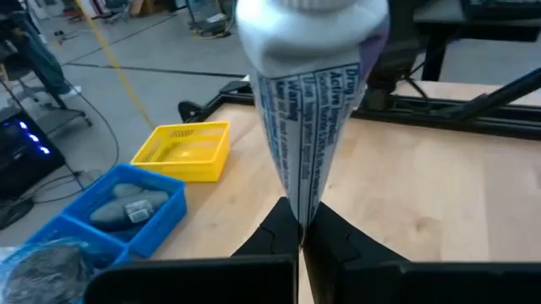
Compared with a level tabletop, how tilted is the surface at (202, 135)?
70 degrees
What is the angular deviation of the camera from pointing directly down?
51 degrees
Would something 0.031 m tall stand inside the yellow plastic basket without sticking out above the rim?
yes
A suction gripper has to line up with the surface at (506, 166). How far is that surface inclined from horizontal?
0 degrees
